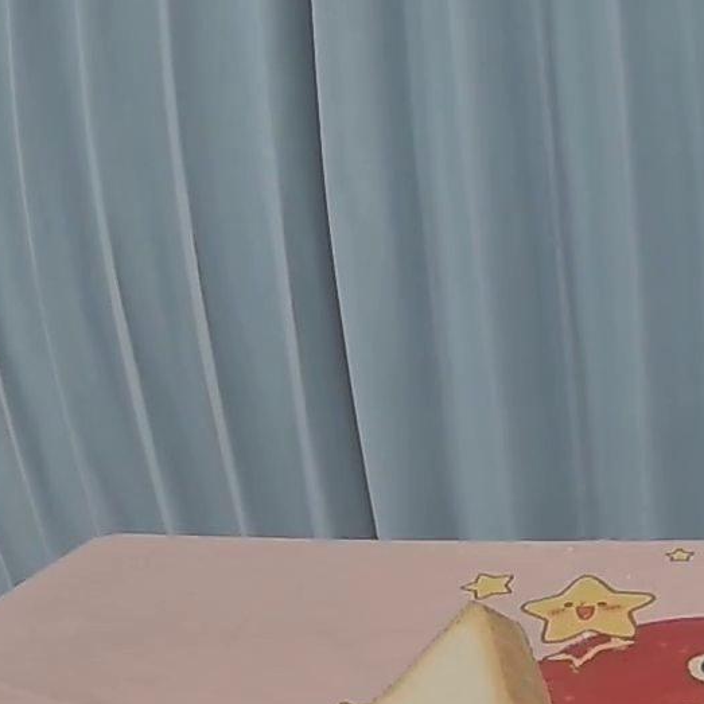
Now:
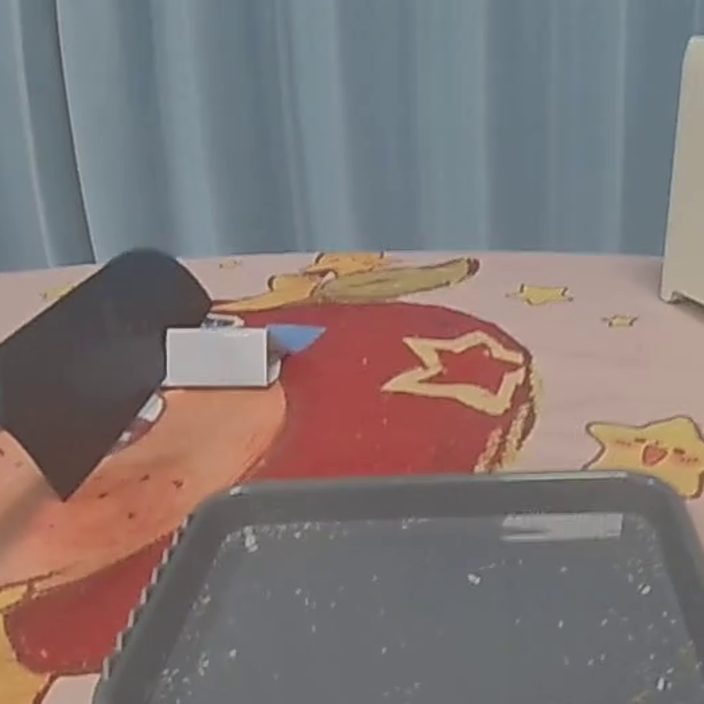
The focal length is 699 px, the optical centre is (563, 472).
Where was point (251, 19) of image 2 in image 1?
[536, 234]
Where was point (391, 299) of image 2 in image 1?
out of view
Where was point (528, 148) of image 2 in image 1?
out of view
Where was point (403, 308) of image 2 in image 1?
out of view
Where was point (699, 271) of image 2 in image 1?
out of view
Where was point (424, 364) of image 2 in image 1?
out of view
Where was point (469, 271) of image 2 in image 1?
out of view
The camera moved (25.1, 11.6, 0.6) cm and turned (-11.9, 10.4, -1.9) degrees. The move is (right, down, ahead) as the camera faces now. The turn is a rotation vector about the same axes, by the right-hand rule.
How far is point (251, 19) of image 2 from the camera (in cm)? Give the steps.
Same point in image 1: (536, 234)
Lens distortion: too large to triangulate
Depth by eye ≈ 82.6 cm
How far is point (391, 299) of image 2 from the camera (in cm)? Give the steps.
Same point in image 1: out of view, so can't triangulate
Depth by eye ≈ 42.0 cm
